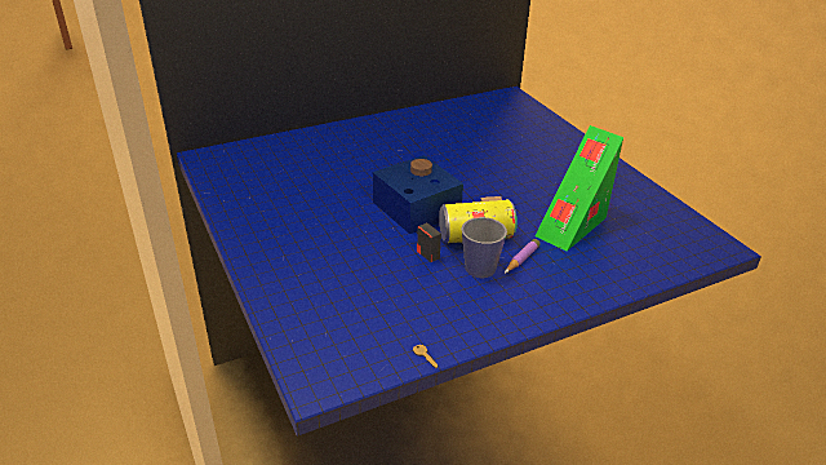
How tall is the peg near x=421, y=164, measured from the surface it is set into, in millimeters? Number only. 13
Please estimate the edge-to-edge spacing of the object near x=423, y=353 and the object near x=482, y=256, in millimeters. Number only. 179
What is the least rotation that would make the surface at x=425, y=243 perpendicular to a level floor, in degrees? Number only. 0
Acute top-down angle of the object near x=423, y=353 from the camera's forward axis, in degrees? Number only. 36
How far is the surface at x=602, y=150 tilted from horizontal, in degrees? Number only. 50
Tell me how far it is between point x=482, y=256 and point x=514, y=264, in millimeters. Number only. 74
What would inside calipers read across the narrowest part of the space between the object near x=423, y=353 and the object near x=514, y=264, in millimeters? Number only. 210
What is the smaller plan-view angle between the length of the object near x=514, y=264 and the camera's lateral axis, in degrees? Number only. 53
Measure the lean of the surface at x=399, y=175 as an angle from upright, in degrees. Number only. 90
